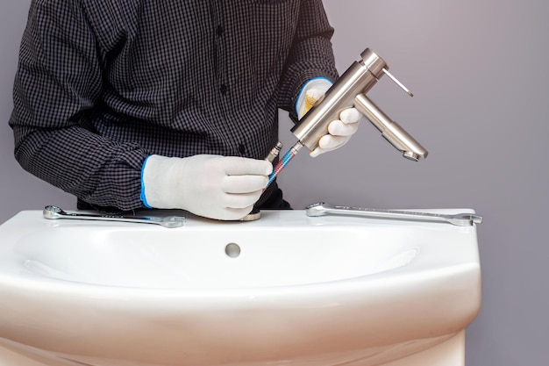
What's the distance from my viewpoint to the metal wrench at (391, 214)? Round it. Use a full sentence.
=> Relative to the camera, the metal wrench at (391, 214) sits at a depth of 1.3 meters.
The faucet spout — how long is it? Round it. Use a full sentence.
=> The physical length of the faucet spout comes to roughly 0.1 meters.
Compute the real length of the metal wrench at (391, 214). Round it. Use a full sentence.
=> The longest side of the metal wrench at (391, 214) is approximately 0.2 meters.
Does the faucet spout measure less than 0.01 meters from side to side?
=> no
